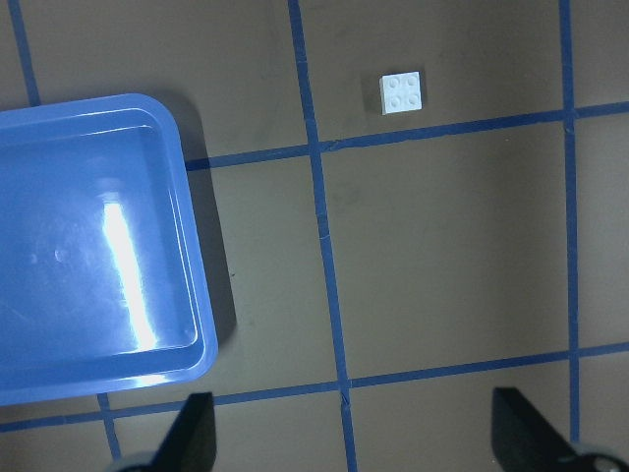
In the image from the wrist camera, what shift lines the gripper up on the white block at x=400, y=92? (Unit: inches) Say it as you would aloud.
two inches right; six inches up
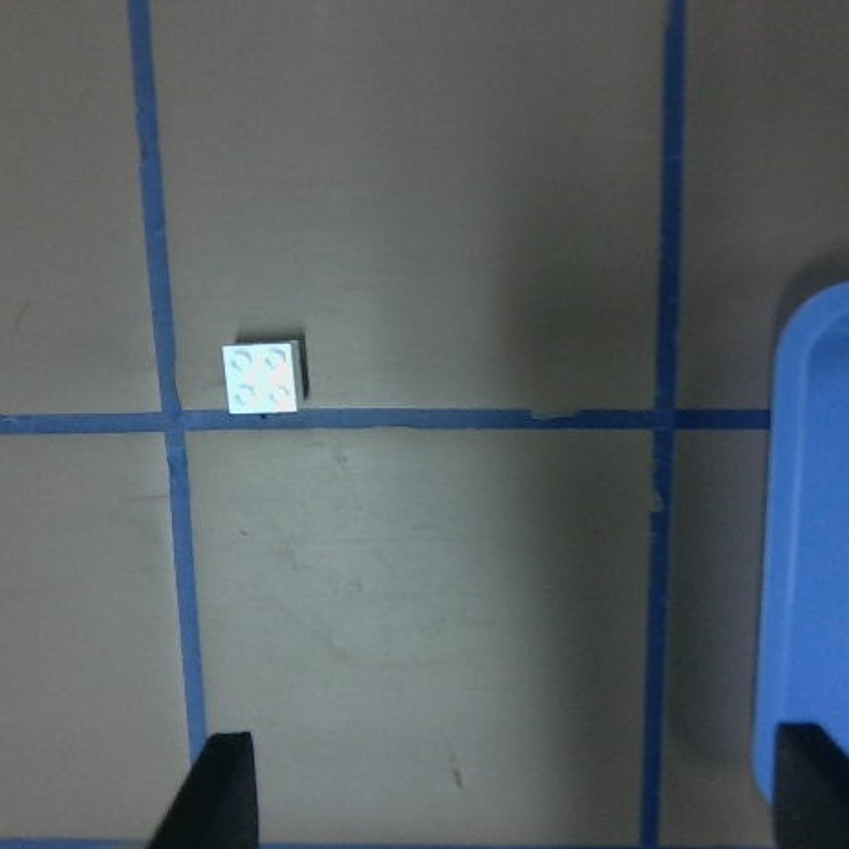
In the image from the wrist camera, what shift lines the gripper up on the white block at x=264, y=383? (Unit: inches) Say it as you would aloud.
four inches left; two inches up
